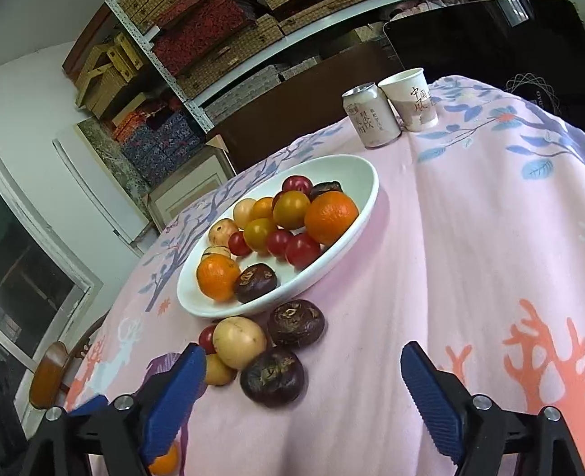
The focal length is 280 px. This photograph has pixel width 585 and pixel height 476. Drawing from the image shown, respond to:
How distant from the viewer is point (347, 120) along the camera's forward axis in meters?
0.56

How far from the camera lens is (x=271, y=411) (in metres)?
0.16

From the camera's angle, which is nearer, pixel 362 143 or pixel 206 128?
pixel 362 143

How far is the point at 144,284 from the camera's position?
50.9 centimetres

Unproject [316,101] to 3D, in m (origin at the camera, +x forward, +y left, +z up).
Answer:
(1.073, -0.093, 0.576)

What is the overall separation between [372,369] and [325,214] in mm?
122

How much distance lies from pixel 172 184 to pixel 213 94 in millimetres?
520

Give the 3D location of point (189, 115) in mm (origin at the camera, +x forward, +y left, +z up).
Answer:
(1292, 539, 655)

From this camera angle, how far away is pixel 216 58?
1.01 m

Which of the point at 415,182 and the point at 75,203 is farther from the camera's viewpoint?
the point at 75,203

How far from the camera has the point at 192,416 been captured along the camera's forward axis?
192 mm

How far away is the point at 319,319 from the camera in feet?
0.61

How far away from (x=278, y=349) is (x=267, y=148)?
116.4cm

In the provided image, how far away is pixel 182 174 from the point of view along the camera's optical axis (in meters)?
1.33

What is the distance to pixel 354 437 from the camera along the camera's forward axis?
0.388 ft

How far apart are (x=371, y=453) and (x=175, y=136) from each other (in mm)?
1601

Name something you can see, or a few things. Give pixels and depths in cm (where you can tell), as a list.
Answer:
- lone orange (164, 460)
- white plate (352, 233): 20.5 cm
- drink can (371, 116): 35.7 cm
- paper cup (411, 101): 32.7 cm

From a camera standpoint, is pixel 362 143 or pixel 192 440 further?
pixel 362 143
